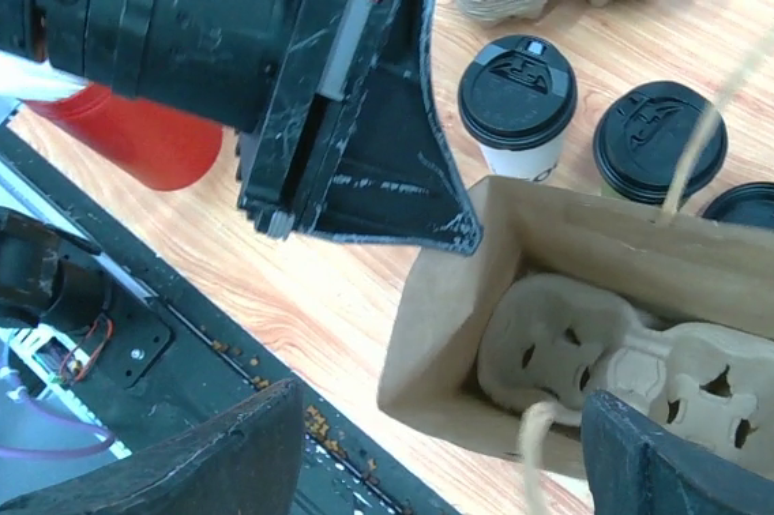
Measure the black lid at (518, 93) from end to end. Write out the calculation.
Actual size ≈ 8.6 cm
Edge pixels: (458, 93), (575, 93)
Size in the image = 575 - 458 = 117 px
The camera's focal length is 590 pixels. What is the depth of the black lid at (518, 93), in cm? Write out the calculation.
Depth = focal length * actual size / size in the image = 590 * 8.6 / 117 = 43.4 cm
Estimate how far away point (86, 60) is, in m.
0.152
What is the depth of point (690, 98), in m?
0.405
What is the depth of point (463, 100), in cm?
43.8
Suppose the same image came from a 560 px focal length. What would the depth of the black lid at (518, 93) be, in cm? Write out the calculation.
Depth = focal length * actual size / size in the image = 560 * 8.6 / 117 = 41.2 cm
